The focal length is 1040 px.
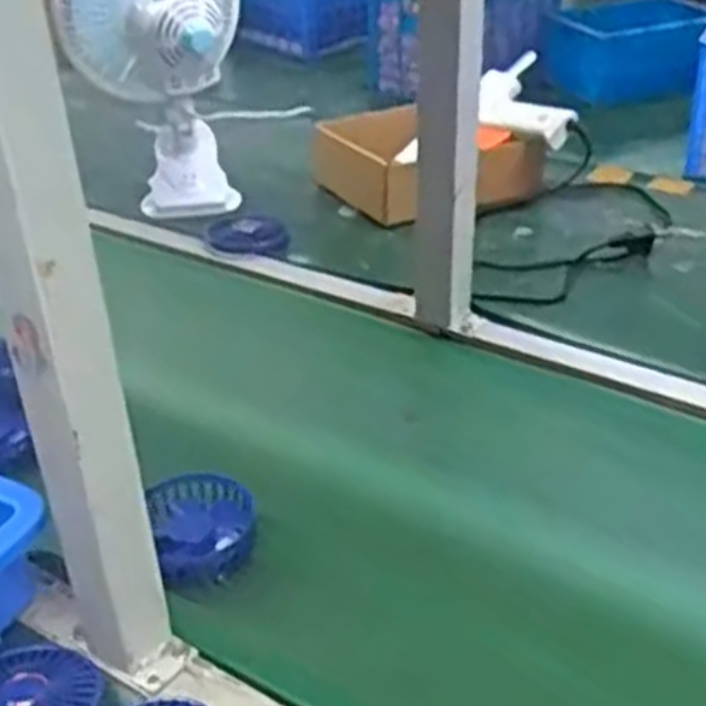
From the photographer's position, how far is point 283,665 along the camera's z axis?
678 millimetres

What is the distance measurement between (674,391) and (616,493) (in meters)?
0.14

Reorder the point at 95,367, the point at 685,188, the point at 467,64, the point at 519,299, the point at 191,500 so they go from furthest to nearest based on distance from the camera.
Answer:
1. the point at 685,188
2. the point at 519,299
3. the point at 467,64
4. the point at 191,500
5. the point at 95,367

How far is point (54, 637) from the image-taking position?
2.135 feet

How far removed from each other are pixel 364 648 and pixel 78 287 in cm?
33.5

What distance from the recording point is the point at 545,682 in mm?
709

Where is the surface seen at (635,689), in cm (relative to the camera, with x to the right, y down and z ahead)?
(18.9, 22.5, 70.3)

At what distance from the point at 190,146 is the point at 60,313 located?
0.69m

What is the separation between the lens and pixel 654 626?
72.1cm

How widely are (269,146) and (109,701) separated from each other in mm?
811

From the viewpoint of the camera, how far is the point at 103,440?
21.72 inches

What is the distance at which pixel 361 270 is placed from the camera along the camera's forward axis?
3.323 ft

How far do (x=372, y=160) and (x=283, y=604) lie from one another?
558 millimetres

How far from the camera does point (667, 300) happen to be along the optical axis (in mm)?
993

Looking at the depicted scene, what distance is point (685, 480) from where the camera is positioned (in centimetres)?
76.2

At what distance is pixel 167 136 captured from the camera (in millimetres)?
1165

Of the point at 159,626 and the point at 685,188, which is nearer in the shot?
the point at 159,626

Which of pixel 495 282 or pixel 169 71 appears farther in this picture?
pixel 169 71

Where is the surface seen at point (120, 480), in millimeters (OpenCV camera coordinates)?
(-129, 71, 571)

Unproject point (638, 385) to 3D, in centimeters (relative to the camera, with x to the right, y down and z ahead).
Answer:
(23.8, 2.7, 87.6)

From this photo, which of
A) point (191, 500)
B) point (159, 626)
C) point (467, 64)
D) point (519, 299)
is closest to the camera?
point (159, 626)

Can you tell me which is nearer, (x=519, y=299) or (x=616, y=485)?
(x=616, y=485)

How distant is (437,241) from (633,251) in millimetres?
242
